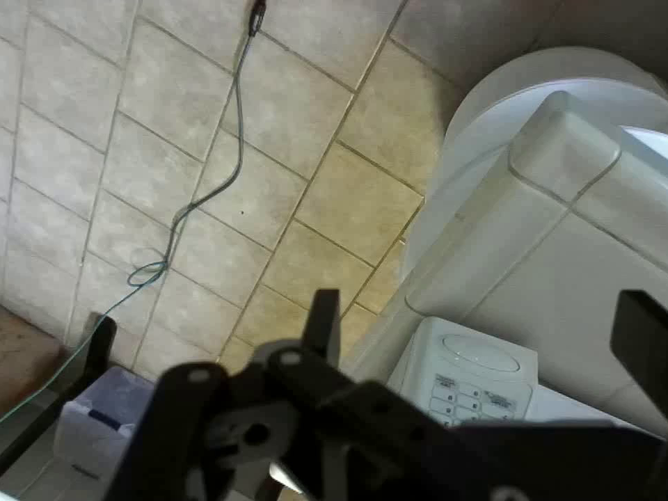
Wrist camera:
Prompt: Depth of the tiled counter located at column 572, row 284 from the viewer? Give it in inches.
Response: 16 in.

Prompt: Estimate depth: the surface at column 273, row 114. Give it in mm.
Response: 1451 mm.

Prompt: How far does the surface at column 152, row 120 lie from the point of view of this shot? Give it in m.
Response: 1.59 m.

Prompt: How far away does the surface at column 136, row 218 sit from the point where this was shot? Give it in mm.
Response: 1819 mm.

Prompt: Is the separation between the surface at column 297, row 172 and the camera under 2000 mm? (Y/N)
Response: Y.

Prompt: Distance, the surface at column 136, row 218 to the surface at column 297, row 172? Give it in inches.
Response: 26 in.

